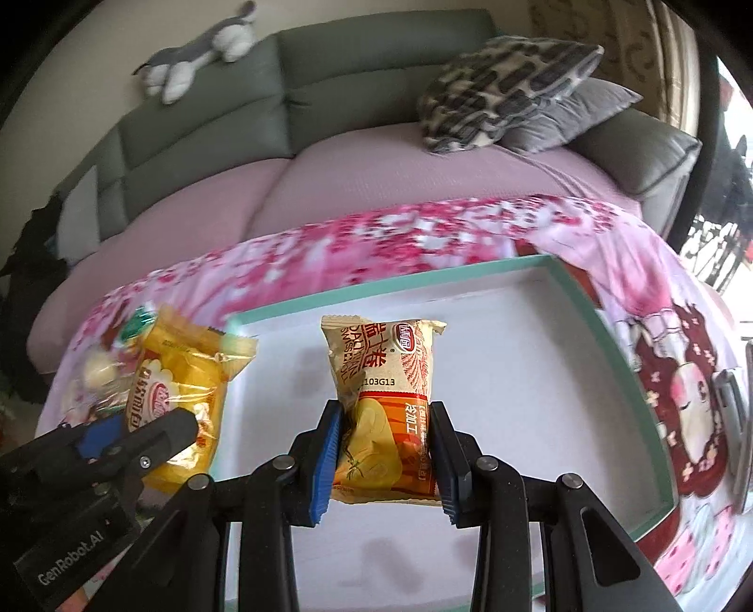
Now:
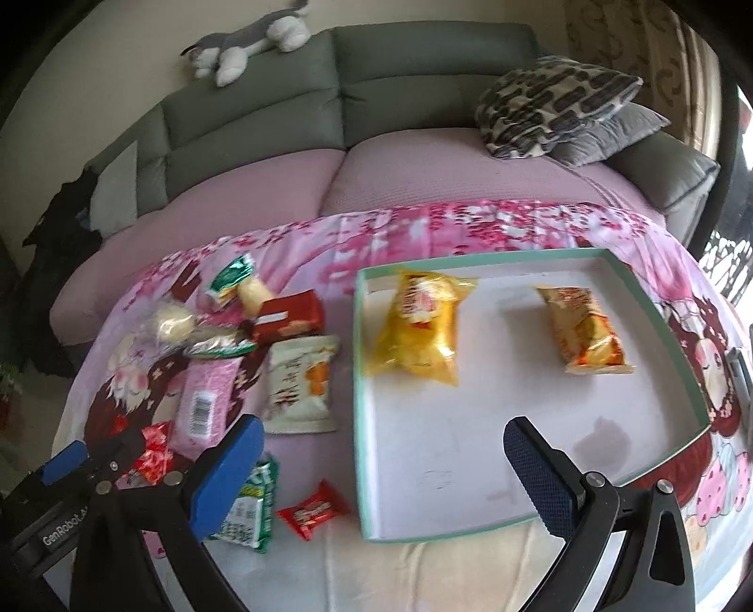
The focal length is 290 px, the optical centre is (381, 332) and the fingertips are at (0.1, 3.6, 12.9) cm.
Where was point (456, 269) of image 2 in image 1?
[343, 304]
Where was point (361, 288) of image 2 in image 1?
[232, 337]
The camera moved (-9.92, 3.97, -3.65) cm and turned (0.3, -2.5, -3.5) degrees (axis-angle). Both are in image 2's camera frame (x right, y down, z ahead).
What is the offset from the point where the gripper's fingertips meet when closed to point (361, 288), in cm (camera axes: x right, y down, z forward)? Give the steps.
Match in image 1: (232, 337)
Lens distortion: too large to triangulate
Estimated depth ≈ 26.5 cm
Right of the camera = (x − centre x) × depth / focal length = (361 − 381) × 26.5 / 290 = -1.8 cm
Down from the camera = (y − centre y) × depth / focal length = (288 − 332) × 26.5 / 290 = -4.0 cm
From the fingertips = (right, down, depth) − fingertips = (-1.8, -4.0, 26.5) − (0.1, 3.6, 12.9) = (-1.9, -7.6, 13.6) cm
Would the fingertips close on that exact spot? no
